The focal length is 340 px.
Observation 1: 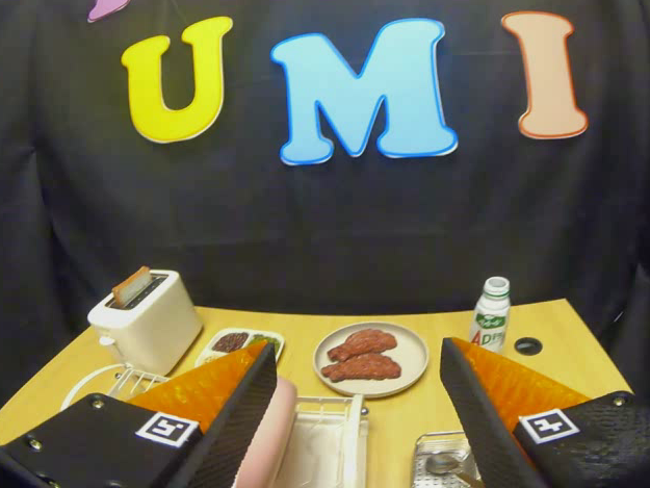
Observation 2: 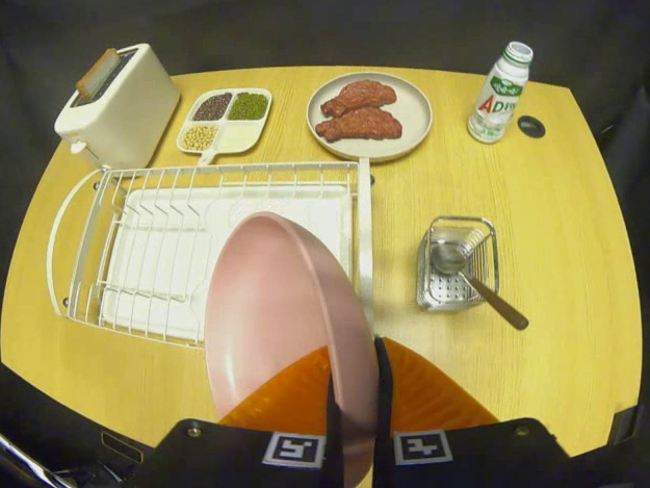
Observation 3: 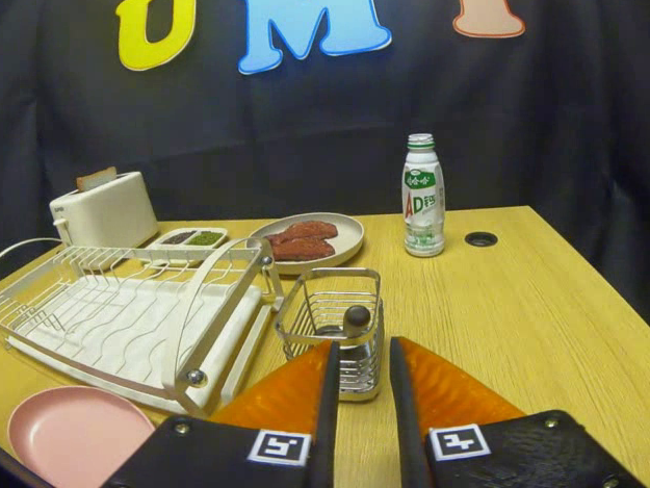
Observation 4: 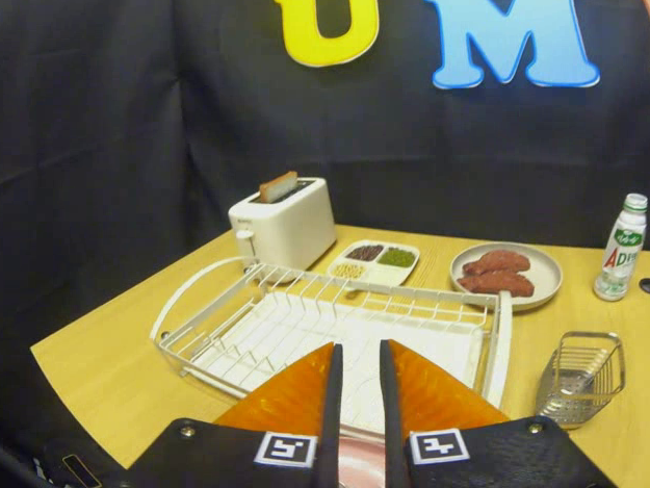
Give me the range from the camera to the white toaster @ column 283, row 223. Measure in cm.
Roughly 59.3cm.
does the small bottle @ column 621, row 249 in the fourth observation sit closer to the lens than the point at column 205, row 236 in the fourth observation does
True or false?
True.
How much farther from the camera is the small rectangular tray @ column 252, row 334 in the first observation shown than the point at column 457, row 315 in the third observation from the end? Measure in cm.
29.4cm.
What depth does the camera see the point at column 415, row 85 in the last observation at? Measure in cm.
Roughly 62.2cm.
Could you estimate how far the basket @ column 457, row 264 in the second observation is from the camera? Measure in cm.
Roughly 39.1cm.
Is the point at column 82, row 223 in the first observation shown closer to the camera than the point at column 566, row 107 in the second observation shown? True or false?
False.
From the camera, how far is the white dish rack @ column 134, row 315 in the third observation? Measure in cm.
Roughly 40.3cm.
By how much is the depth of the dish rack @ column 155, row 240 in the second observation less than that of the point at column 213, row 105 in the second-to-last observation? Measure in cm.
22.0cm.
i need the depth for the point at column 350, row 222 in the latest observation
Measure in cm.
Roughly 87.6cm.
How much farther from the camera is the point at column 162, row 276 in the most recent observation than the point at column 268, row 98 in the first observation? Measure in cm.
15.2cm.
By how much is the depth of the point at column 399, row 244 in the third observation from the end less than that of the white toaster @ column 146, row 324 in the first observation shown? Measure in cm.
9.8cm.
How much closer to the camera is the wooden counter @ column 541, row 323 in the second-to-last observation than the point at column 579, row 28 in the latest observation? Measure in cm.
7.5cm.
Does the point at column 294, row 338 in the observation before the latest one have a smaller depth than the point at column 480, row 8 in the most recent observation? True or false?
True.
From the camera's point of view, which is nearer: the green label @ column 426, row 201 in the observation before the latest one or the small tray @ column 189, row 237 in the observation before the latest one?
The green label.
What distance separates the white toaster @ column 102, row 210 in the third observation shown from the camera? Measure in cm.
Roughly 54.8cm.
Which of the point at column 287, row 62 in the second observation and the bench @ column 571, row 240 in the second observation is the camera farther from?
The point at column 287, row 62 in the second observation.
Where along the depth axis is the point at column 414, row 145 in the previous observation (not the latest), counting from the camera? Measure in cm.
Roughly 43.8cm.
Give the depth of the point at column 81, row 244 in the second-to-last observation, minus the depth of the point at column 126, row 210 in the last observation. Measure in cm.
-34.4cm.
